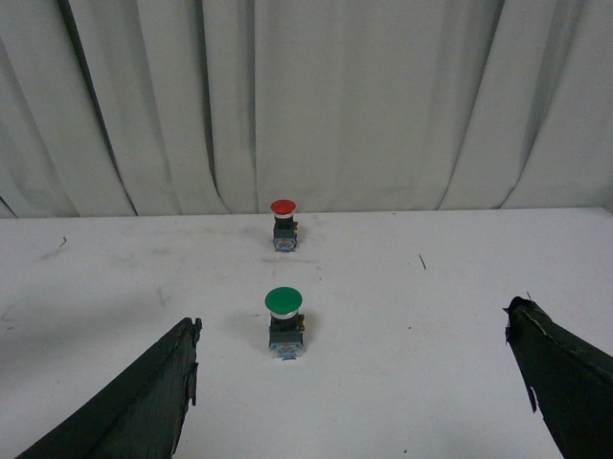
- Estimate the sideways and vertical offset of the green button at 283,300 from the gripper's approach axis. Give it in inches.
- 1.3 inches to the left, then 7.3 inches down
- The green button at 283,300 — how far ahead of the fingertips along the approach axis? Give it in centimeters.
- 23.0 centimeters
